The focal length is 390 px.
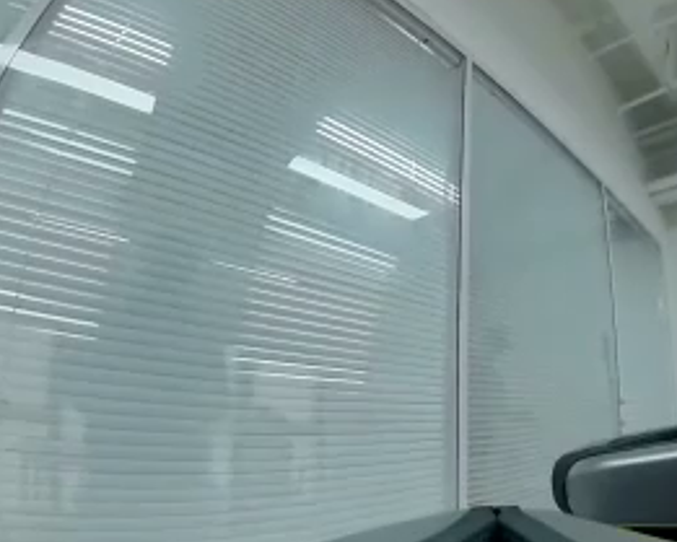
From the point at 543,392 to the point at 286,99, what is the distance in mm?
1112

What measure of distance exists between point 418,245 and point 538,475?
81.1 cm

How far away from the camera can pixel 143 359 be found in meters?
0.65

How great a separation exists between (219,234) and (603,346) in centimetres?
149.2

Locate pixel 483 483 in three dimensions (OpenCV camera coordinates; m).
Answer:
(0.352, 0.570, 0.898)

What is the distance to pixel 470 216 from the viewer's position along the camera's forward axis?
1.10 m

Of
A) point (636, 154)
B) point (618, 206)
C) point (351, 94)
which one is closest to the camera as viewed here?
point (351, 94)

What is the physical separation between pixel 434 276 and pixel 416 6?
0.88 meters

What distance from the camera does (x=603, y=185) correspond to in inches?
65.90

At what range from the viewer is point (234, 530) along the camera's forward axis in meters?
0.64

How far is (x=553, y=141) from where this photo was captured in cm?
149.2

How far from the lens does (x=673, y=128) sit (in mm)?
1997

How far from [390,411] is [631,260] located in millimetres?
1730

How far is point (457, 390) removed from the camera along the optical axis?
36.44 inches

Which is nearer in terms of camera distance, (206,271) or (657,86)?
(206,271)

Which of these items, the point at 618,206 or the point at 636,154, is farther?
the point at 636,154

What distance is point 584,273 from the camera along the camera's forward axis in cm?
139.1

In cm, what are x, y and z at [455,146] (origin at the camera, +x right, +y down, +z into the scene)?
(33.2, -38.6, 114.1)

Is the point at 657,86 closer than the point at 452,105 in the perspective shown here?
No

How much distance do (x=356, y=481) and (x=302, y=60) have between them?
95.3 cm

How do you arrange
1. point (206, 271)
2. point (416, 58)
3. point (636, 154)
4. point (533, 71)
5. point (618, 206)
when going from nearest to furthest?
1. point (206, 271)
2. point (416, 58)
3. point (533, 71)
4. point (618, 206)
5. point (636, 154)

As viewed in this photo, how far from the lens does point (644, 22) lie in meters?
1.59

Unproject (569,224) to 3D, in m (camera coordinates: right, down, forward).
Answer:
(0.919, -0.216, 1.407)
